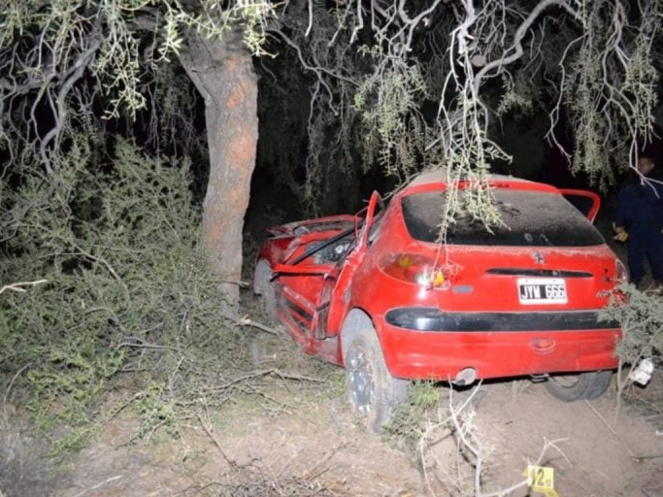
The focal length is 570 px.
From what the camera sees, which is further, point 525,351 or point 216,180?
point 216,180

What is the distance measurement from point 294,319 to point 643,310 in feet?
10.6

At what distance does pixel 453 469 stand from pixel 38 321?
328 cm

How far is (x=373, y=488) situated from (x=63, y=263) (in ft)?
12.2

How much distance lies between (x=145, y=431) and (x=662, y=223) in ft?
22.4

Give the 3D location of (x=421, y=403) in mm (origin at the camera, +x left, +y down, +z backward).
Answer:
(-601, 1030, -3775)

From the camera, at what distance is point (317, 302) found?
517 cm

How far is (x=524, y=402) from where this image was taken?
15.0 ft

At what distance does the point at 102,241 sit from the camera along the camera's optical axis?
4.90 metres

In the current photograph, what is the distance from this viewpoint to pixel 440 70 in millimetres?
7223

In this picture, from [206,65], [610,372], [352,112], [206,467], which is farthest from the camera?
[352,112]

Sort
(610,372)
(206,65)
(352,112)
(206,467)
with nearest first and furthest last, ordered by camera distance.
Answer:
1. (206,467)
2. (610,372)
3. (206,65)
4. (352,112)

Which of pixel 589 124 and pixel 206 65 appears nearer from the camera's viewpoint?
pixel 589 124

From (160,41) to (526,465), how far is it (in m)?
5.14

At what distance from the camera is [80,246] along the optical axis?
194 inches

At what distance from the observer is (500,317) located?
3711 mm

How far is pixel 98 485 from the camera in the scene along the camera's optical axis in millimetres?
3425

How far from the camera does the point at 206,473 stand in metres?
3.54

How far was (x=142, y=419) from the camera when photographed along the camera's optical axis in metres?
4.16

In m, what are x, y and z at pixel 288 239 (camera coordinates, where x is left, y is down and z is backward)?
(0.47, -0.10, -6.33)

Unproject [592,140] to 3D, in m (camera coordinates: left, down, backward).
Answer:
(-1.73, -0.72, -3.75)

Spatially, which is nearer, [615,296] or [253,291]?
[615,296]

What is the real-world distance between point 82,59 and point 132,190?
4.08 feet
